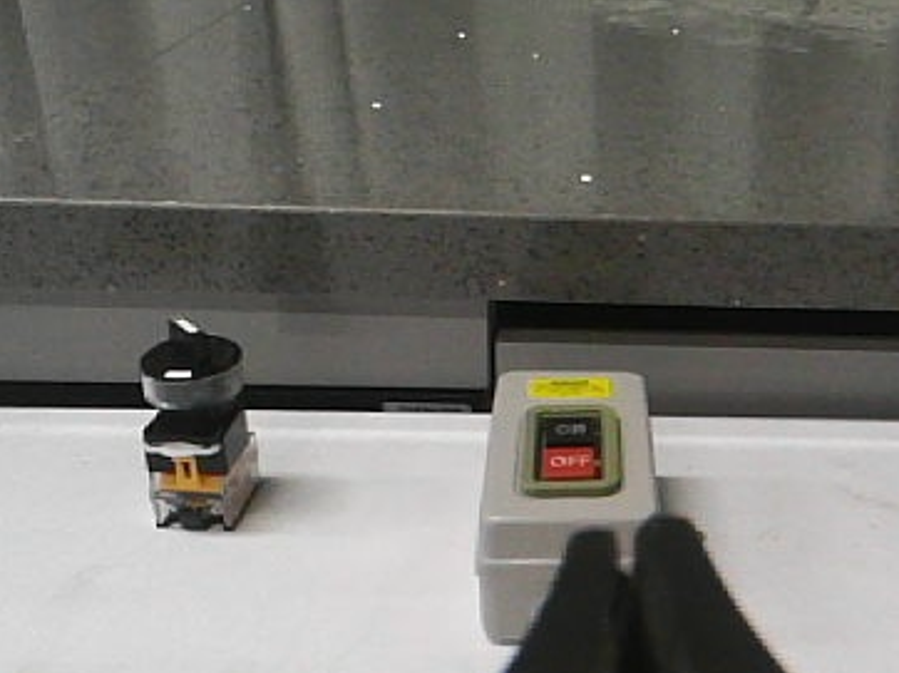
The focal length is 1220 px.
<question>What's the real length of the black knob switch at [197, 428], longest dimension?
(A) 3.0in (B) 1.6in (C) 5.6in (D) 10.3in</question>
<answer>A</answer>
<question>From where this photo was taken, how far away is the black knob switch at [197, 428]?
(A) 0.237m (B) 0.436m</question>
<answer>B</answer>
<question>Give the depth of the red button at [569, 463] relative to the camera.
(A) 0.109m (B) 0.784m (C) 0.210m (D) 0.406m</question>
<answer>D</answer>
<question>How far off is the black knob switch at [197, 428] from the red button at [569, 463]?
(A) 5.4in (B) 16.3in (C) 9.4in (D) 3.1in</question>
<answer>A</answer>
